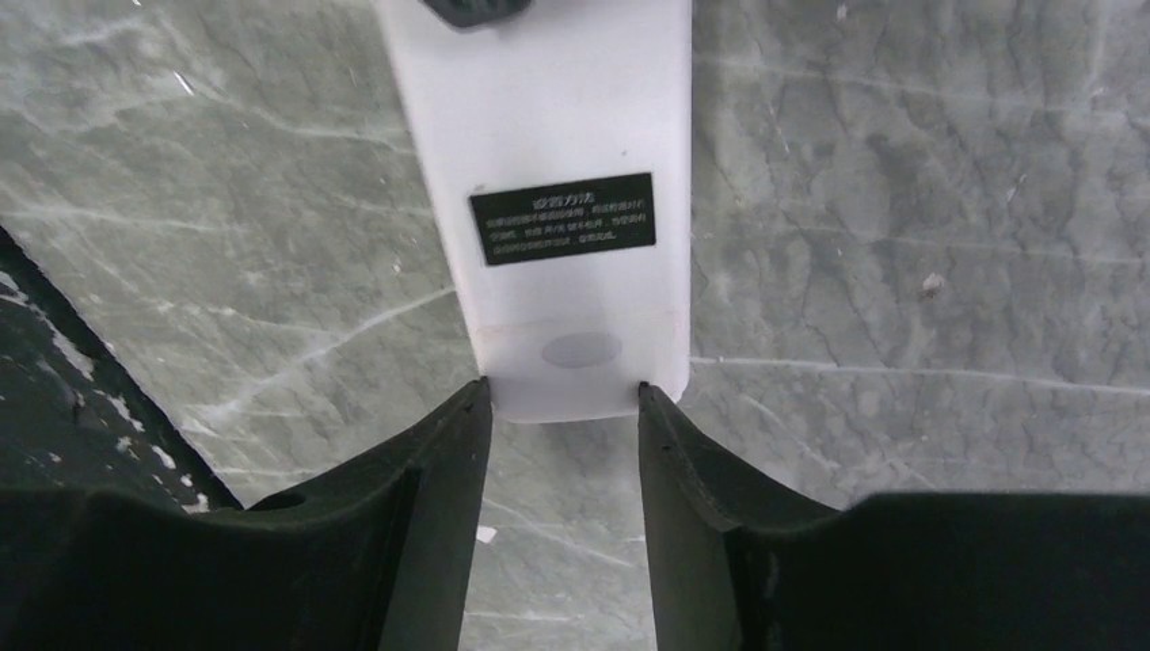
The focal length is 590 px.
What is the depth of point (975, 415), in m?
0.180
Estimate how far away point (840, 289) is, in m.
0.157
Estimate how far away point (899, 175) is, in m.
0.141
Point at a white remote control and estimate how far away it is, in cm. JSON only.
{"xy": [548, 91], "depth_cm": 11.1}
